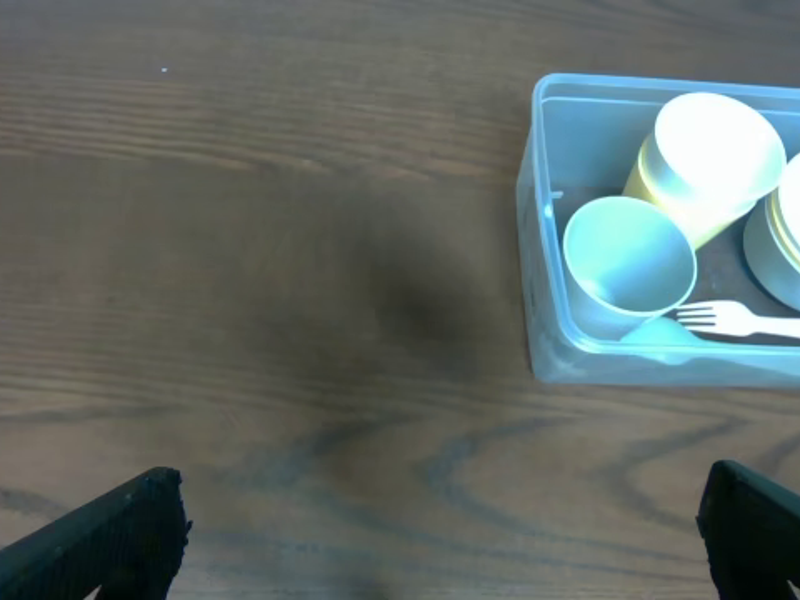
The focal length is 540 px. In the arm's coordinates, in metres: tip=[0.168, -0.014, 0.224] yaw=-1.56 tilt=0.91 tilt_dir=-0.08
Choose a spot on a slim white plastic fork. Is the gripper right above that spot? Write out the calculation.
Slim white plastic fork: pixel (722, 317)
Where the gripper would land: (382, 539)
Offset right in the picture: about 0.227 m
Offset up in the picture: about 0.142 m
Picture right, in the arm's axes = (cos(yaw), sin(yaw)) = (cos(-1.56), sin(-1.56)) = (0.011, -1.000)
Picture up, in the arm's axes = (-sin(yaw), cos(yaw)) = (1.000, 0.011)
Move = offset right * picture right + offset up * picture up = 0.227 * (0.011, -1.000) + 0.142 * (1.000, 0.011) = (0.144, -0.225) m
New position = tip + move = (0.168, -0.014) + (0.144, -0.225) = (0.312, -0.239) m
Length of the move = sqrt(0.144^2 + (-0.225)^2) = 0.267 m
Lined up (within 0.02 m)? 0.267 >= 0.02, so no
